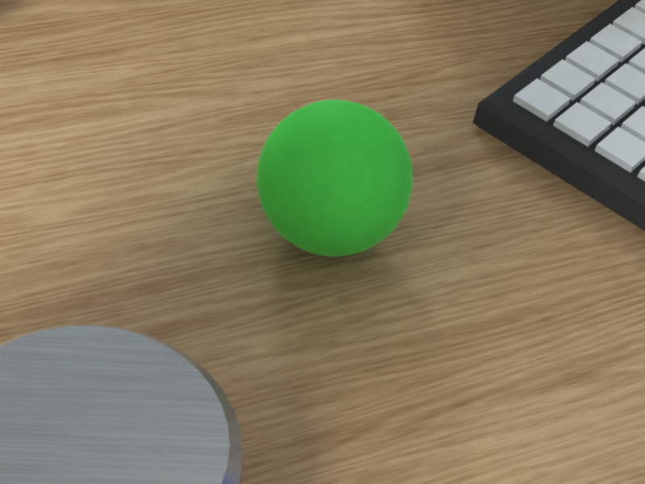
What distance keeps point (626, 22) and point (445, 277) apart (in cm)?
16.7

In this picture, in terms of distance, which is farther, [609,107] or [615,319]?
[609,107]

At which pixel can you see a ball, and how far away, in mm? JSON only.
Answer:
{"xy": [334, 177], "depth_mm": 399}

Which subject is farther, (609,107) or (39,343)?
(609,107)

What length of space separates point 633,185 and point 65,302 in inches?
8.25

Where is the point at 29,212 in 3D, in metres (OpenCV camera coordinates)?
(-0.100, -0.010, 0.431)

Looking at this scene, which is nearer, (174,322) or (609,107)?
(174,322)

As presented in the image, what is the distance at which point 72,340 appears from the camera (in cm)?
35.1

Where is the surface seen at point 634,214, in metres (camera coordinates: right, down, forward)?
(0.115, -0.010, 0.465)

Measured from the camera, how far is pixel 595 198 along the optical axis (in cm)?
47.4

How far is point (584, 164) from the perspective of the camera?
0.47 m

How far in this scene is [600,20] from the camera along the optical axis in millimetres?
537

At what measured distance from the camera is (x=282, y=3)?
53.8cm

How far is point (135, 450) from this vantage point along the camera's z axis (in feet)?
1.08

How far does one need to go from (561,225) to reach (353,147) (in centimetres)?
10.3

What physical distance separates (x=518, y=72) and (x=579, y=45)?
0.03 metres

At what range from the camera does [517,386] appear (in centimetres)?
40.7

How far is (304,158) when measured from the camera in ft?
1.32
